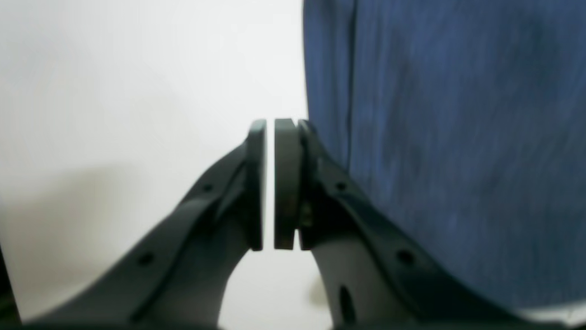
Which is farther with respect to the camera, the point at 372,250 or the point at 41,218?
the point at 41,218

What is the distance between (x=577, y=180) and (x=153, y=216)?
0.32 m

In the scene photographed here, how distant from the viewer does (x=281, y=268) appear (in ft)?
0.82

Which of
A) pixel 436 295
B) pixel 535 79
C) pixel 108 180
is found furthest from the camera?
pixel 108 180

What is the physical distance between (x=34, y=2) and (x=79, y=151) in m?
0.15

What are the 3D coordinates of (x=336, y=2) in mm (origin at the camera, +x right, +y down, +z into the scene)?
(31, -119, 222)

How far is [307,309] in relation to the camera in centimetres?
24.9

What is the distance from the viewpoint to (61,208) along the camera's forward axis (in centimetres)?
29.6

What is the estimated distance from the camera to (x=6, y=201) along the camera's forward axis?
1.022 ft

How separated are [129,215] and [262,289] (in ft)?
0.47

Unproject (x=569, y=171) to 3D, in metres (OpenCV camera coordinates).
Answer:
(0.180, 0.004, 0.205)

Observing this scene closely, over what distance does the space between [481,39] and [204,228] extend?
0.22 meters

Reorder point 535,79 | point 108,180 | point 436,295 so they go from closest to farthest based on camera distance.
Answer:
point 436,295 < point 535,79 < point 108,180

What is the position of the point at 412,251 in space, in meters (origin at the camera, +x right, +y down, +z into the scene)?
(0.025, 0.018, 0.066)

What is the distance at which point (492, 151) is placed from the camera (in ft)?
0.70

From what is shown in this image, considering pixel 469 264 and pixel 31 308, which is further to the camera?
pixel 31 308

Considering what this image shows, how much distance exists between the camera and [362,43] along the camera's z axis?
0.22 metres

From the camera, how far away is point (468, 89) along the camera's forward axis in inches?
8.37

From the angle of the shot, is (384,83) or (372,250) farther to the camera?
(384,83)

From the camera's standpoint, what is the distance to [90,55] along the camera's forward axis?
0.899ft

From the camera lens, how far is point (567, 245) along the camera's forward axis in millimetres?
208

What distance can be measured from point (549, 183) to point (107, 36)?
0.37m

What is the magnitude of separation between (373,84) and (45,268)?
0.37 m
